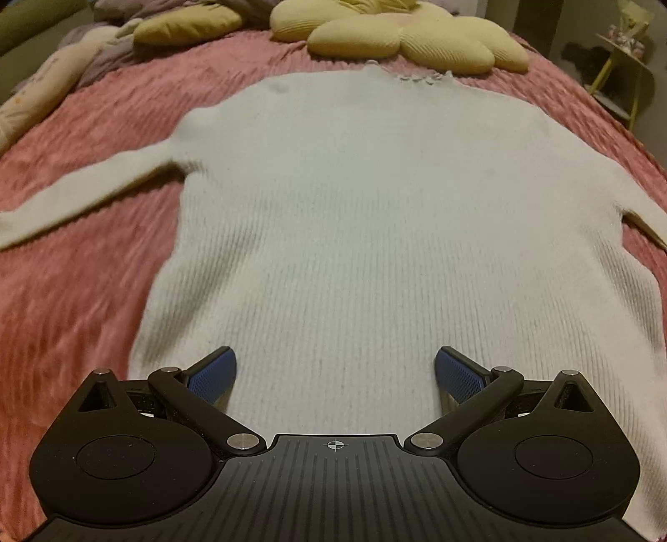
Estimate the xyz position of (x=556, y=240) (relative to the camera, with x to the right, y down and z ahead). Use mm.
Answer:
(170, -27, 194)

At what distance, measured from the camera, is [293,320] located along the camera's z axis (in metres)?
0.160

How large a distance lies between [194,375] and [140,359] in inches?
2.63

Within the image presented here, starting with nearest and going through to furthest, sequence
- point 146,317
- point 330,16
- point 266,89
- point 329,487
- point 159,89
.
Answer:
point 329,487 → point 146,317 → point 266,89 → point 159,89 → point 330,16

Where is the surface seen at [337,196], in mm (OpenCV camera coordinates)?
(2, -55, 213)

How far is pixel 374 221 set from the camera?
200mm

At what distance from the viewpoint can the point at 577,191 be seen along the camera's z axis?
0.746 ft

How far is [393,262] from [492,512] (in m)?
0.152

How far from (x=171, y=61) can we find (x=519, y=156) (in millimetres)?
666

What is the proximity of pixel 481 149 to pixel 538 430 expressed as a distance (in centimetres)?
26.9

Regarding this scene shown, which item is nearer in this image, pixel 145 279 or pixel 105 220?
pixel 145 279

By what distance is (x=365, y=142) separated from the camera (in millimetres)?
252

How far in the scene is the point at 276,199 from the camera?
0.694 feet

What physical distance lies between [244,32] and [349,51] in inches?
14.64

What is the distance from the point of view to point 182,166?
0.748 ft

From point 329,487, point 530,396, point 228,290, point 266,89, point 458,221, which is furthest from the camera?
point 266,89

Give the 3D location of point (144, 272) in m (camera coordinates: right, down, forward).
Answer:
(-0.124, -0.002, 0.177)

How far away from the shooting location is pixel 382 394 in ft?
0.456

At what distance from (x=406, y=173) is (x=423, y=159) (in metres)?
0.027

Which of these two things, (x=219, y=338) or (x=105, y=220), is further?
(x=105, y=220)

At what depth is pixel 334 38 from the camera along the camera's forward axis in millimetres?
378

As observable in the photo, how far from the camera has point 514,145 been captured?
264 millimetres

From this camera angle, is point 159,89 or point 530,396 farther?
point 159,89
